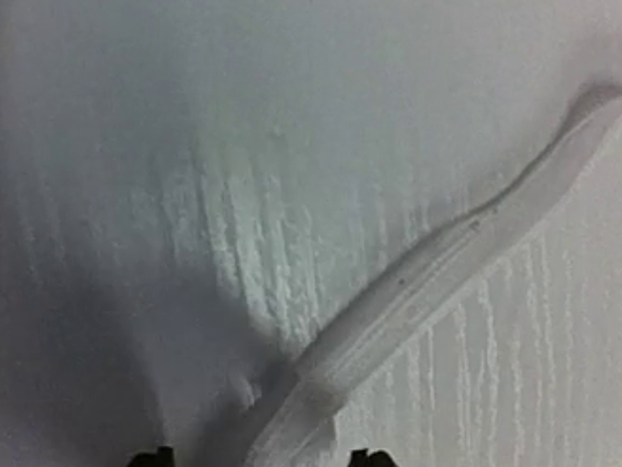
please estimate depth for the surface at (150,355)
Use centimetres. 9.6 cm
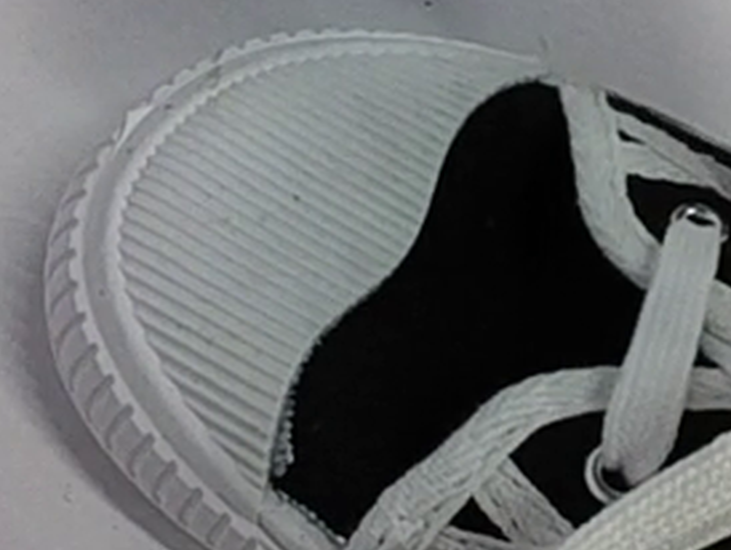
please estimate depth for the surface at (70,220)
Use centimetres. 11.7 cm
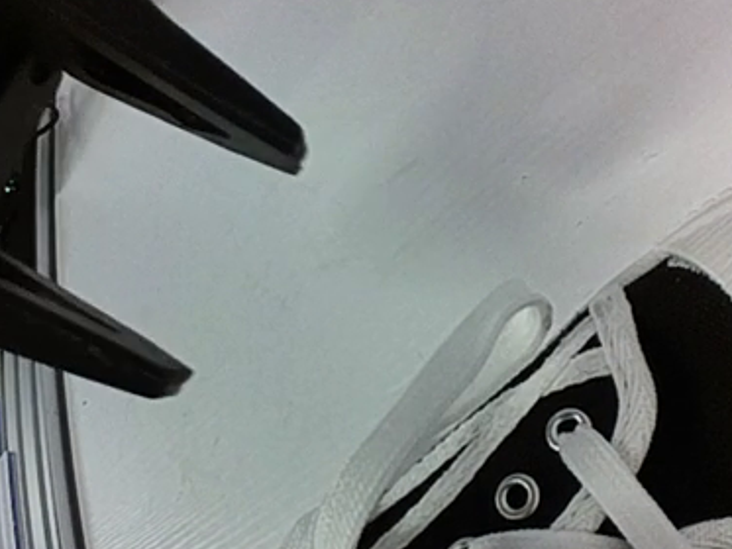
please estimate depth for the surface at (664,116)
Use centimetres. 17.1 cm
